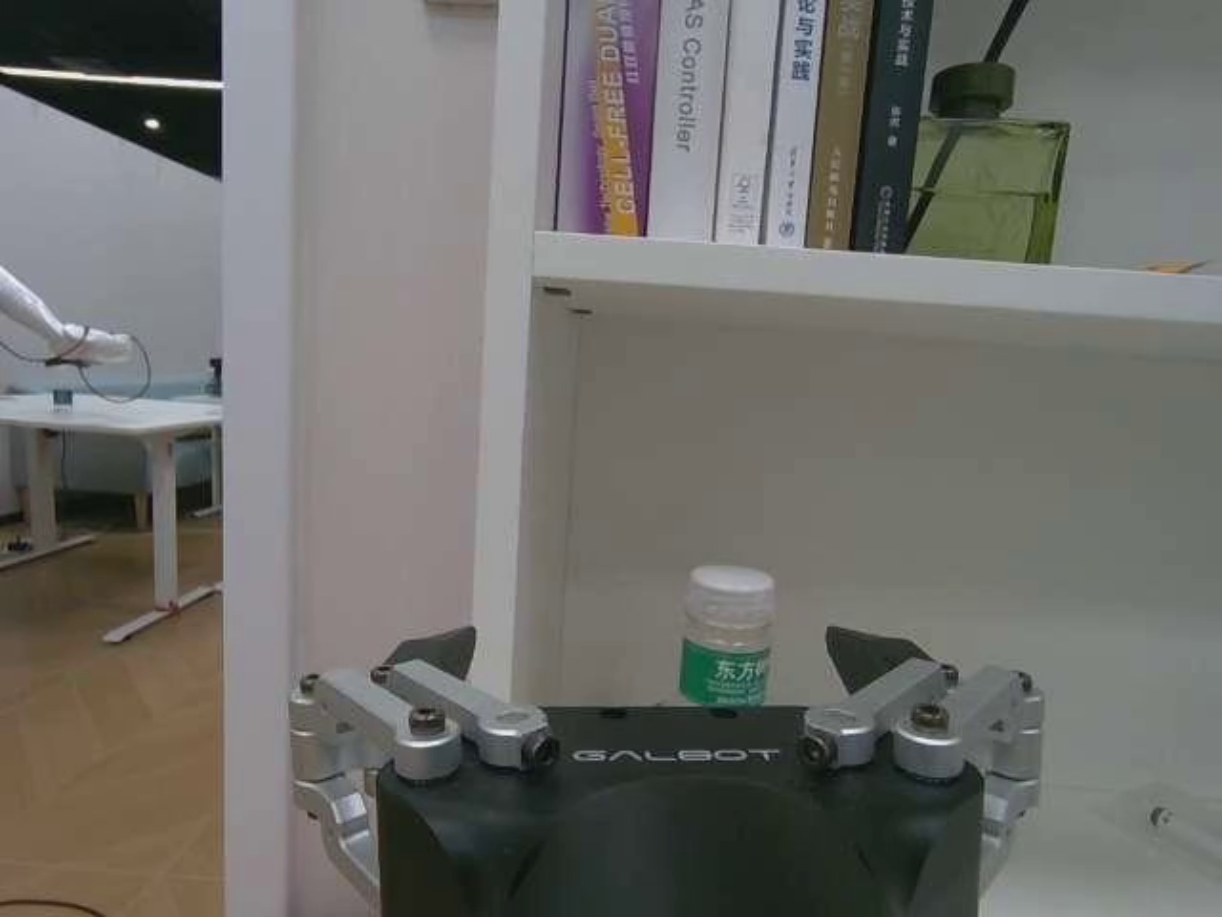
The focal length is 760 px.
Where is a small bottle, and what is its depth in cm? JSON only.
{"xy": [732, 606], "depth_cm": 32.8}
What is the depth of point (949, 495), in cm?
54.0
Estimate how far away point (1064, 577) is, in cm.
54.5
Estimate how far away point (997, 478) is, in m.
0.537
